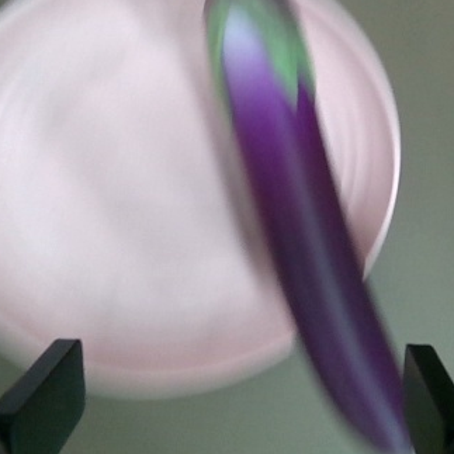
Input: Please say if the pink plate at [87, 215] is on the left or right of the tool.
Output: Left
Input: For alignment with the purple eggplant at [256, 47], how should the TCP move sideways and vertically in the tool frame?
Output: Right 0.2 cm, up 10.2 cm
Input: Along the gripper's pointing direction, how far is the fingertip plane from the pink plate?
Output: 8.2 cm
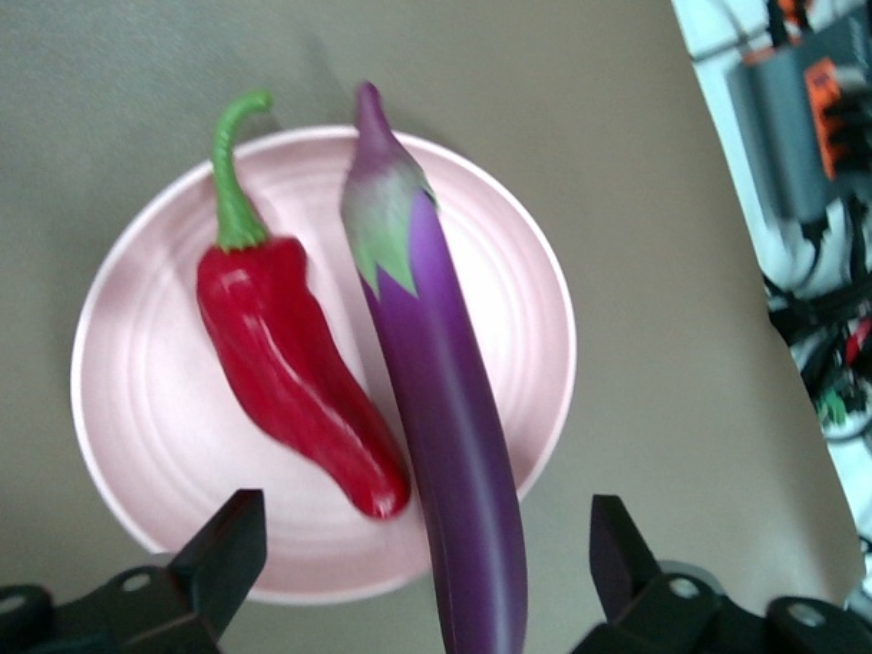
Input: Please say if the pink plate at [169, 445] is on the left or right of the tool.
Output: Left
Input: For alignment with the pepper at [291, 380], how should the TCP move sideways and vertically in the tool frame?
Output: Left 5.2 cm, up 3.5 cm
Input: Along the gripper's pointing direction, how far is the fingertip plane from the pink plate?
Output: 5.8 cm
